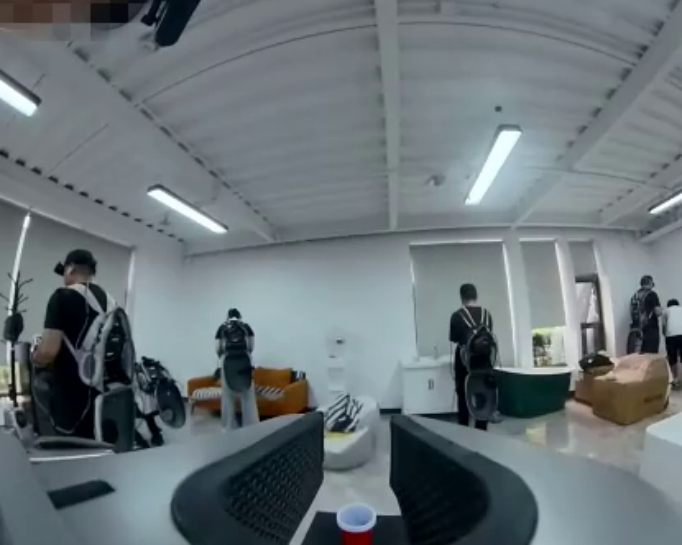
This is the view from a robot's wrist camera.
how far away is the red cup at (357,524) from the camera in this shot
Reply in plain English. The camera sees the red cup at (357,524) at a depth of 0.37 meters.
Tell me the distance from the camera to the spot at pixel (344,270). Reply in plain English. The depth of the spot at pixel (344,270) is 3.75 meters.
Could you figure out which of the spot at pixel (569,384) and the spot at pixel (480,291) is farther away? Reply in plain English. Out of the spot at pixel (569,384) and the spot at pixel (480,291), the one further from the camera is the spot at pixel (480,291).
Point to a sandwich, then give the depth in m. I don't see a sandwich.
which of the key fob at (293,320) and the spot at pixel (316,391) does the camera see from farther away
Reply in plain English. I can't see the key fob here.
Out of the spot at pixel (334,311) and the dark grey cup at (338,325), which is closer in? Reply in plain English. This image doesn't seem to have a dark grey cup in it.
